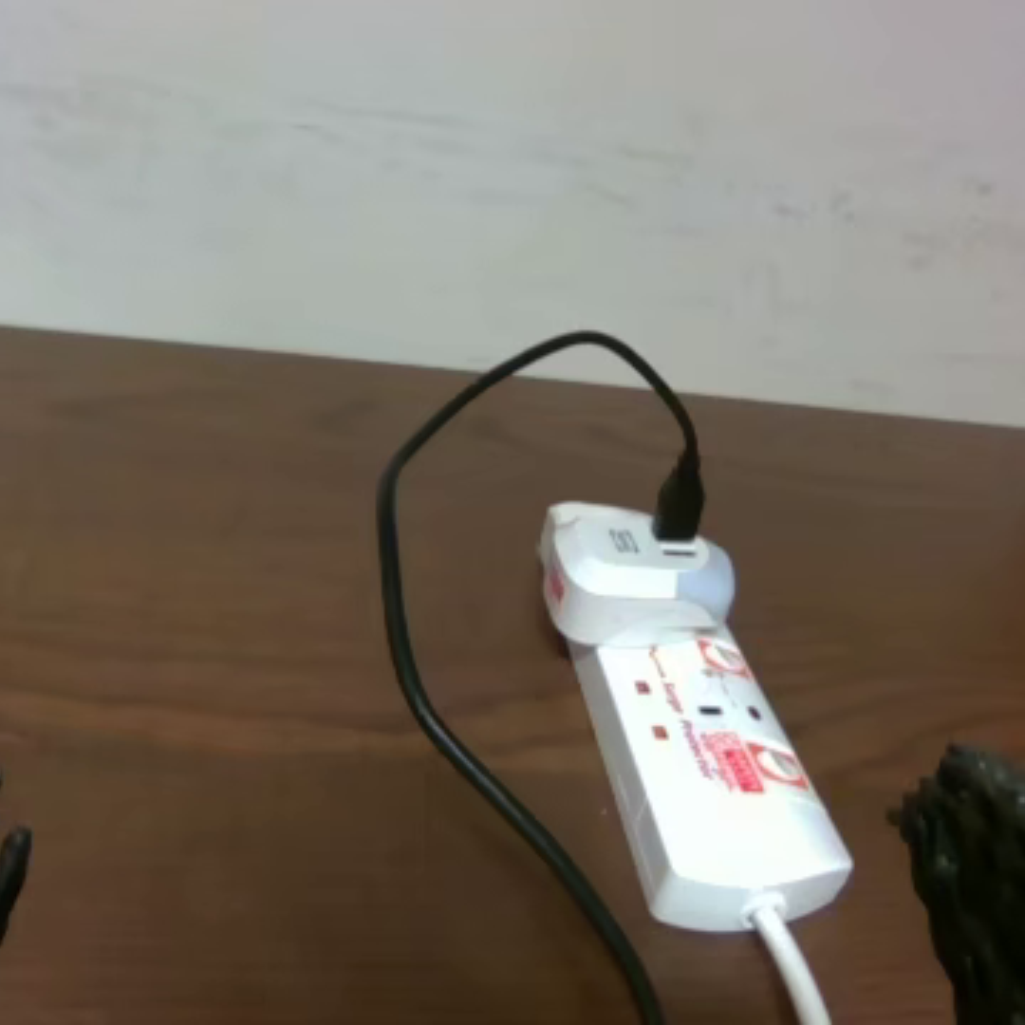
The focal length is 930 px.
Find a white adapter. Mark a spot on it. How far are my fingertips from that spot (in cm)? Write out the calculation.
Where the fingertips would meet: at (433, 848), depth ≈ 9.5 cm
White adapter: at (738, 849), depth ≈ 27.1 cm
Forward = object depth − fingertip depth = 27.1 − 9.5 = 17.6 cm
Right of the fingertips ≈ 8.9 cm
Down from the fingertips ≈ 6.6 cm
Total distance = √(forward² + right² + down²) = √(17.6² + 8.9² + 6.6²) = 20.8 cm
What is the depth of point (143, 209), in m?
0.557
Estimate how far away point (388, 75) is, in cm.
52.6
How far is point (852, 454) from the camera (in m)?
0.584
